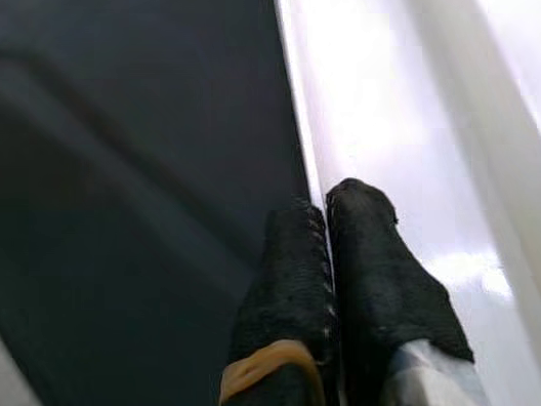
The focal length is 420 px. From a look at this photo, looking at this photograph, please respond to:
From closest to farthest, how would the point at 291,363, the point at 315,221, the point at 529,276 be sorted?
the point at 291,363 < the point at 315,221 < the point at 529,276

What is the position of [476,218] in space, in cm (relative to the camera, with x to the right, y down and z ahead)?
(6.4, 0.5, 12.6)

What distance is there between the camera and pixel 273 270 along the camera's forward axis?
6.8 cm

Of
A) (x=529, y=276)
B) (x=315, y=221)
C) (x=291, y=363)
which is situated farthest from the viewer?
(x=529, y=276)

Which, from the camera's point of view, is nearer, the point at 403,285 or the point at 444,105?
the point at 403,285

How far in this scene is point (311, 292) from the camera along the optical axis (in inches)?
2.43

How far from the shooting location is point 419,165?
13.6 centimetres

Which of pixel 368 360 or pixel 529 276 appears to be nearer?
pixel 368 360

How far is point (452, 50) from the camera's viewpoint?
0.151 m

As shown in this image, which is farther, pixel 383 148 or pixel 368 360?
pixel 383 148

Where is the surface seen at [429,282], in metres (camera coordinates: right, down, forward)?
(0.025, 0.012, 0.064)

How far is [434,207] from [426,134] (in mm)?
27

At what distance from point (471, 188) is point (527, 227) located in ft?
0.064

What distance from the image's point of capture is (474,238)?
4.88 inches

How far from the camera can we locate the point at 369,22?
16.4 cm

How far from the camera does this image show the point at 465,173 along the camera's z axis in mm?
133

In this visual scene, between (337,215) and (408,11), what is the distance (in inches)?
4.73

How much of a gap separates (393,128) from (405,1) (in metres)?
0.062

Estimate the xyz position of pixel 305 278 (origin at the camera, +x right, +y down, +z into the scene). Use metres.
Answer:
(0.005, 0.011, 0.064)

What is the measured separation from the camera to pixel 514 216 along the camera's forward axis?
0.123 metres

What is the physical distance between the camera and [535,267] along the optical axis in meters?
0.116
